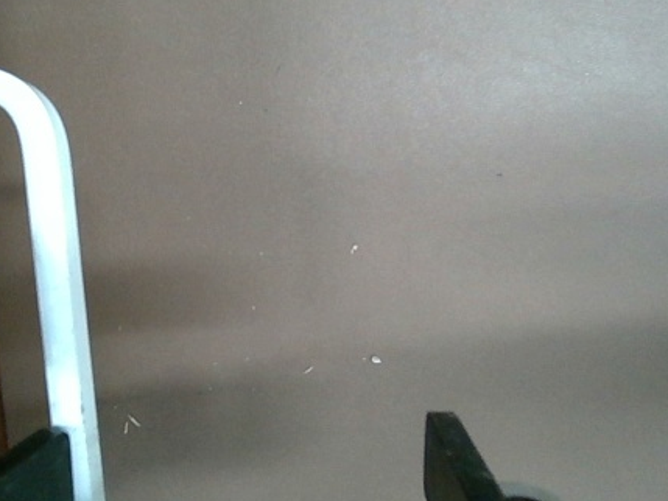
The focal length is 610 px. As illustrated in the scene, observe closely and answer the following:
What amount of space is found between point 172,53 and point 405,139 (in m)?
0.12

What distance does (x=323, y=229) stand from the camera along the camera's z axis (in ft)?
0.93

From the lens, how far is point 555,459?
309mm

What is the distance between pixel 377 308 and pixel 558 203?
0.10 m

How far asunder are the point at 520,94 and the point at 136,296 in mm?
204

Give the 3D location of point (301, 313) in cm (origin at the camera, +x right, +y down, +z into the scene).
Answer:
(-1.6, 3.0, 28.9)

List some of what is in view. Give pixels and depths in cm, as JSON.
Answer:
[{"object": "handle bar", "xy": [61, 305], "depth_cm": 13.1}]

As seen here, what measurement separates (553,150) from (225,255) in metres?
0.16

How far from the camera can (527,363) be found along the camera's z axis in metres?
0.30

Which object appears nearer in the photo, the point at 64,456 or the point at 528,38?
the point at 64,456

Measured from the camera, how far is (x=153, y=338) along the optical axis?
0.930 ft

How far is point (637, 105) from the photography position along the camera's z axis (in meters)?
0.29

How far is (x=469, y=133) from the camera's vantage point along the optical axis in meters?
0.29

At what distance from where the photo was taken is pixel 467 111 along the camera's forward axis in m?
0.28

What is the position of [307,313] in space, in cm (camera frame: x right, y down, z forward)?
(-1.3, 3.0, 28.9)

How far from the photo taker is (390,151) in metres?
0.28

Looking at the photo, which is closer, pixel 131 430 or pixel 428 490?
pixel 428 490
